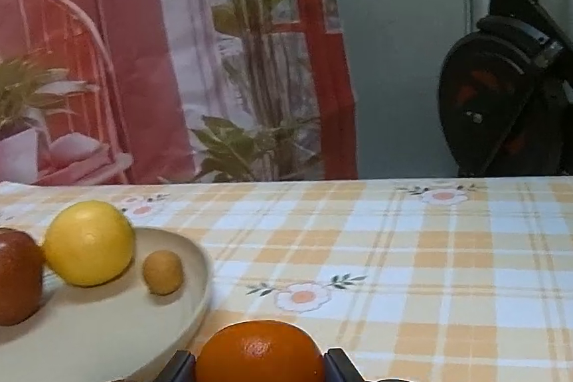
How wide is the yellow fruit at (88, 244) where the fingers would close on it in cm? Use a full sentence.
Side to side, the width of the yellow fruit at (88, 244) is about 5.8 cm.
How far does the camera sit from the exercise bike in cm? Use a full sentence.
The distance from the camera to the exercise bike comes out to 105.0 cm.
